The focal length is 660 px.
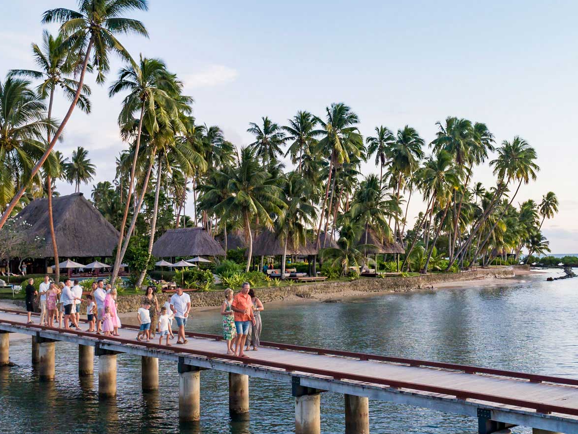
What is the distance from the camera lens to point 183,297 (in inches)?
756

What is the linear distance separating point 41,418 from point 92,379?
16.9ft

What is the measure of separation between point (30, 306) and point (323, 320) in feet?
64.1

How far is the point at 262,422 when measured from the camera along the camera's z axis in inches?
692

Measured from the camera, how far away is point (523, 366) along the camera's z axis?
26.2m

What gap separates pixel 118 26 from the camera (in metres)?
37.8

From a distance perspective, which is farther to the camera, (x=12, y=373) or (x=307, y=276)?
(x=307, y=276)

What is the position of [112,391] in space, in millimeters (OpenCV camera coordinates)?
(-5445, 5358, 20216)

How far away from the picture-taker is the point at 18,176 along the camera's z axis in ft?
128

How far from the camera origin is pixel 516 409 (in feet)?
37.4

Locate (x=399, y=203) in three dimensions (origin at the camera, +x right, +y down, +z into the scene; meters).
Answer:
(12.59, -1.57, 77.74)

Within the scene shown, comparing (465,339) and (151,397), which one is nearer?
(151,397)

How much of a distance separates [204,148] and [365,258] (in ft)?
81.6

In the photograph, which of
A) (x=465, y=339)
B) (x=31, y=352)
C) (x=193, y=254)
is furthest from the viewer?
(x=193, y=254)

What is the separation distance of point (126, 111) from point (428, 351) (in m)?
24.0

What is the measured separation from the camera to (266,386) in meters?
22.3

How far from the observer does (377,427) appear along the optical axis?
17587 millimetres

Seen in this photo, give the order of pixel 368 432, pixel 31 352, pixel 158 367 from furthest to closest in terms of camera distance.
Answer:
pixel 31 352 → pixel 158 367 → pixel 368 432

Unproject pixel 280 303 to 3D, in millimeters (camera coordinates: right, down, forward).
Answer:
(-716, 7090, 54707)

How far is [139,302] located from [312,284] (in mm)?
22085

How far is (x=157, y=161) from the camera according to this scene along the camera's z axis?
54.4 m

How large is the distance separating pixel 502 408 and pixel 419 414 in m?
7.97

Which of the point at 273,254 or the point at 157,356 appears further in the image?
the point at 273,254
